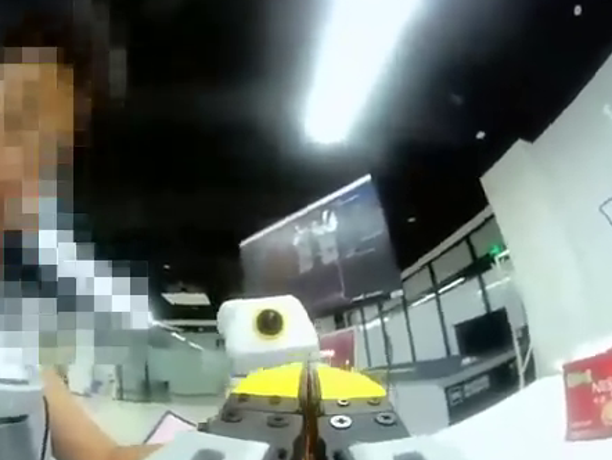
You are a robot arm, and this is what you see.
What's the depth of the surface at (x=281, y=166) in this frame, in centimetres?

Its depth is about 240.9 cm.

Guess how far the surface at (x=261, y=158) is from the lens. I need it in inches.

91.0 in from the camera.

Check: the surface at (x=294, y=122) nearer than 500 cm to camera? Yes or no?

Yes.

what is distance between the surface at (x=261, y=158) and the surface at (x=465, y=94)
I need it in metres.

Close to 1.711 m.

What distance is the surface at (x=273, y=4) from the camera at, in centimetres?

Somewhere near 126.3 cm.

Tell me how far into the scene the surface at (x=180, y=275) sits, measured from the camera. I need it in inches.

153.2 in or so.

